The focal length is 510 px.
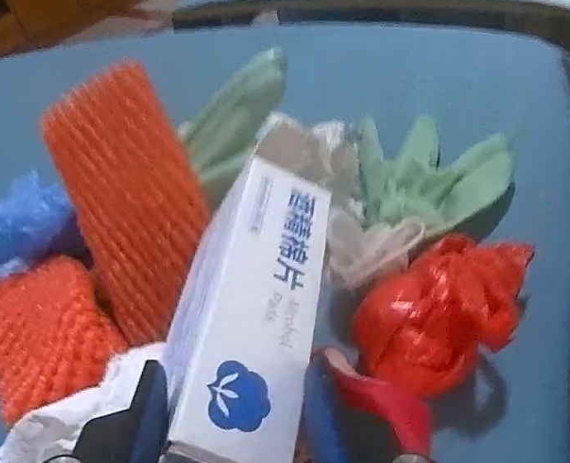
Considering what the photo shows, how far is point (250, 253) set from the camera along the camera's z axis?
14.3 cm

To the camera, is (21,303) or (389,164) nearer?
(21,303)

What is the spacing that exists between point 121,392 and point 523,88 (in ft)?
1.140

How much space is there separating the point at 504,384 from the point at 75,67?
0.584 metres

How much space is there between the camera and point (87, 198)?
0.718ft

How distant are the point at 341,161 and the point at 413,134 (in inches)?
3.07

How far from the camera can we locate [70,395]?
0.605 feet

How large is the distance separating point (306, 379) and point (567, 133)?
0.285 m

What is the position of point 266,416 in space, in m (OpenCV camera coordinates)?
(-0.004, 0.042, 0.111)

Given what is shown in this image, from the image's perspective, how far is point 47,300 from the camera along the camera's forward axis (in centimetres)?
22.0

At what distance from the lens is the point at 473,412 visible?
0.598ft

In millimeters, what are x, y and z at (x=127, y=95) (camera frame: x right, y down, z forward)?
(-67, -59, 207)

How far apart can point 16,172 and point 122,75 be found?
0.256 metres

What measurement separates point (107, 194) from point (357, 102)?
0.218 meters

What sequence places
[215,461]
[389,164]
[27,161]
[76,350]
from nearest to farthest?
[215,461], [76,350], [389,164], [27,161]

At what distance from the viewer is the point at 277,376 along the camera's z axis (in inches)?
4.73

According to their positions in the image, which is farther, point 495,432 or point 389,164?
point 389,164

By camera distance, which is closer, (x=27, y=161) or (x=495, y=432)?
(x=495, y=432)

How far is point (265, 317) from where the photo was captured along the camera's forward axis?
131 millimetres

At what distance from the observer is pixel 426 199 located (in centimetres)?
25.5

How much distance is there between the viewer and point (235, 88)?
0.240m

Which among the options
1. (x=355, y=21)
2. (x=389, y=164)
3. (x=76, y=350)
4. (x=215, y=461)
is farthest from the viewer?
(x=355, y=21)

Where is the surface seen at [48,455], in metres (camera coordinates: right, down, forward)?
(-0.086, 0.083, 0.159)
